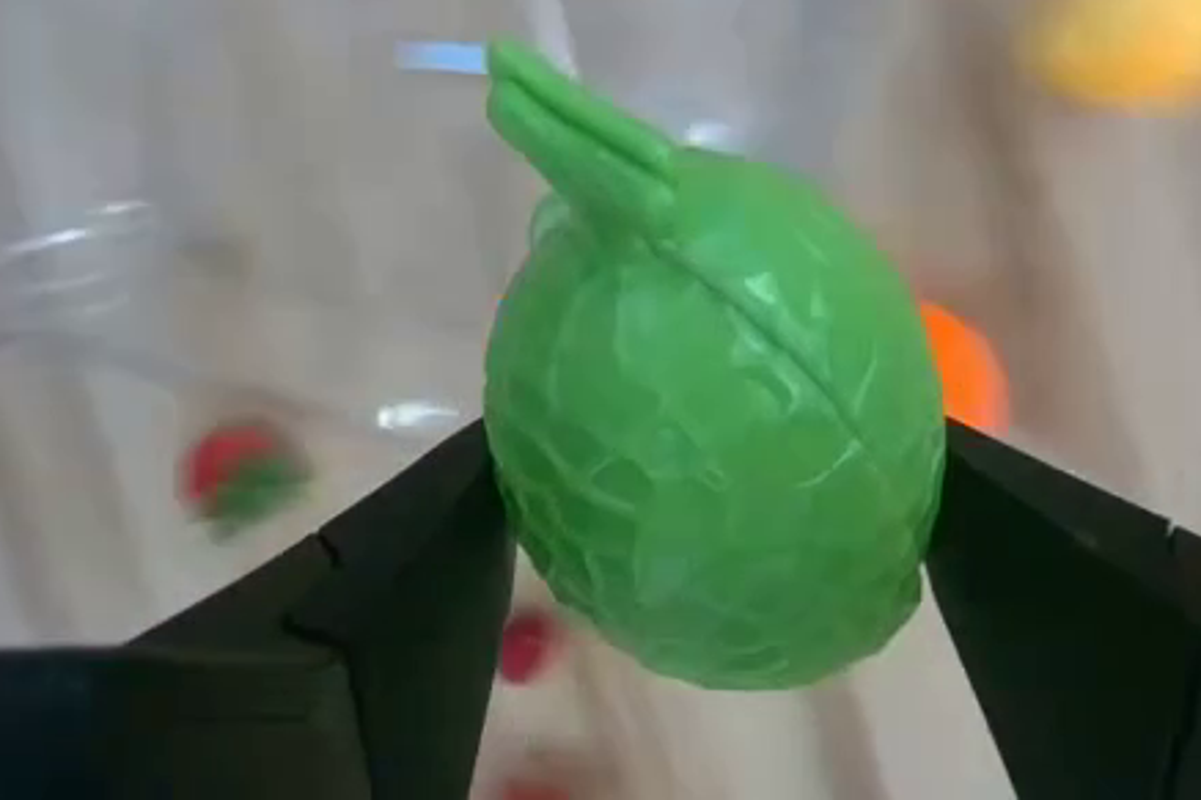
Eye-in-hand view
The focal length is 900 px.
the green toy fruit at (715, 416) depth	7.6 centimetres
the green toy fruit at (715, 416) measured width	4.3 centimetres
